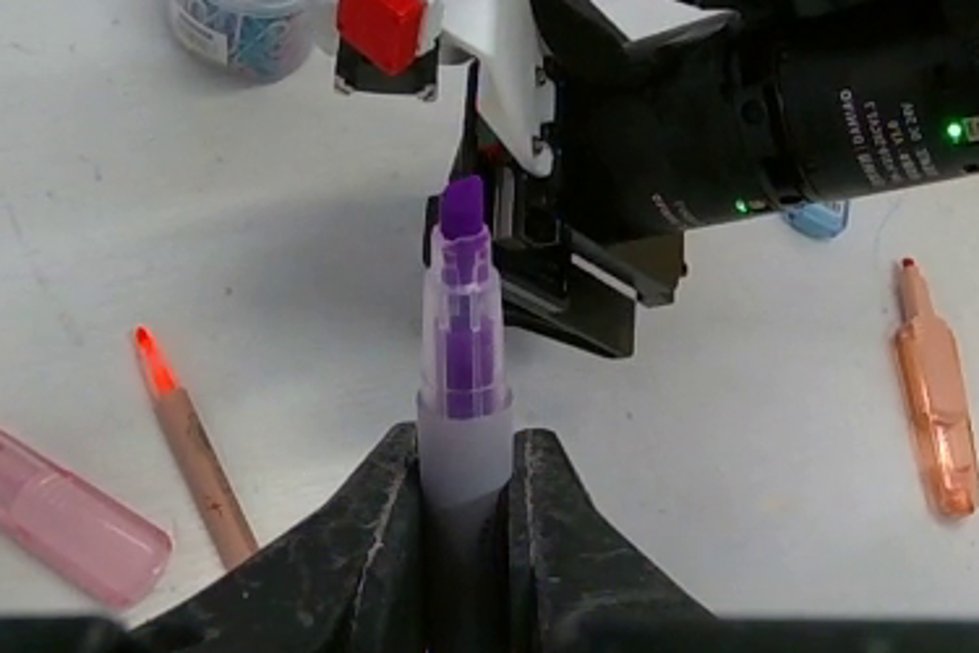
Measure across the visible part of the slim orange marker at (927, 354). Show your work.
Physical span ~ 11.6 cm
Edges: (909, 259), (959, 515)
Span in pixels = sqrt((959 - 909)**2 + (515 - 259)**2) = 261 px
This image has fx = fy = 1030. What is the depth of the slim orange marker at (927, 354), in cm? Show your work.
Distance from the camera = focal length * physical span / span in pixels = 1030 * 11.6 / 261 = 45.8 cm
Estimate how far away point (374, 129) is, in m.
0.410
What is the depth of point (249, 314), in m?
0.367
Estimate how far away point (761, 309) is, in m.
0.439
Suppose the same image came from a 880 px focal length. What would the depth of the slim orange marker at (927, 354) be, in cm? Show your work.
Distance from the camera = focal length * physical span / span in pixels = 880 * 11.6 / 261 = 39.1 cm
